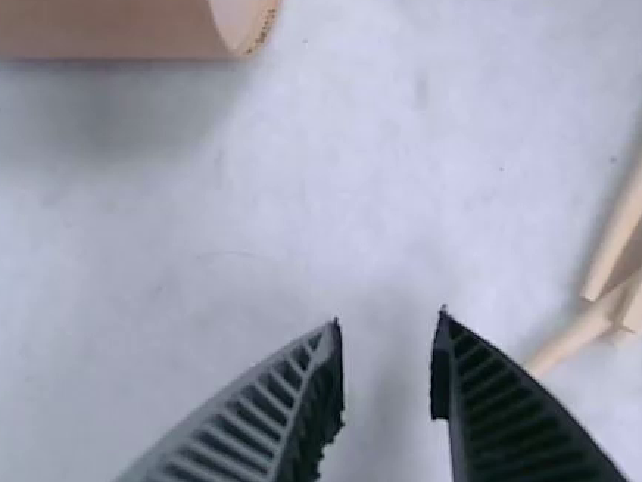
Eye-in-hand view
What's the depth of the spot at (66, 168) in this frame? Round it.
0.18 m

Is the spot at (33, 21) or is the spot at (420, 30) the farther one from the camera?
the spot at (420, 30)

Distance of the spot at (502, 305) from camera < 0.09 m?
nope

